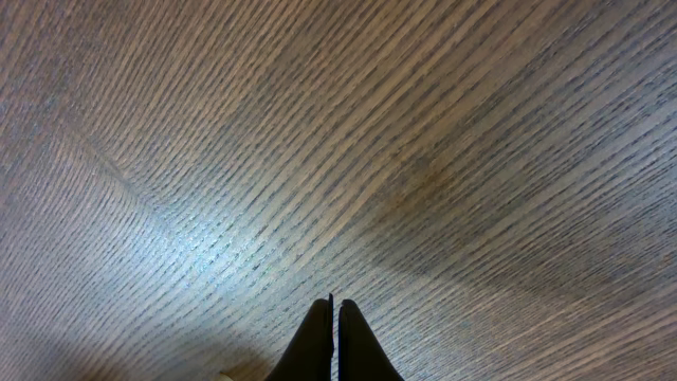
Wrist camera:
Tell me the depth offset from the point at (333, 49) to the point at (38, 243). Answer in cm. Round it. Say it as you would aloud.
four centimetres
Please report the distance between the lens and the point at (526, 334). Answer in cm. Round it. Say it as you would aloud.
eleven centimetres
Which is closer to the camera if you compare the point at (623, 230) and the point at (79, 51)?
the point at (623, 230)
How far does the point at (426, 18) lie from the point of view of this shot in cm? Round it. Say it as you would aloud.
nine centimetres
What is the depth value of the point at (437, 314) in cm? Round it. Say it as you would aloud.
eleven centimetres
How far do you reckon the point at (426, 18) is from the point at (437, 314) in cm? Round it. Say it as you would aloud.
nine centimetres
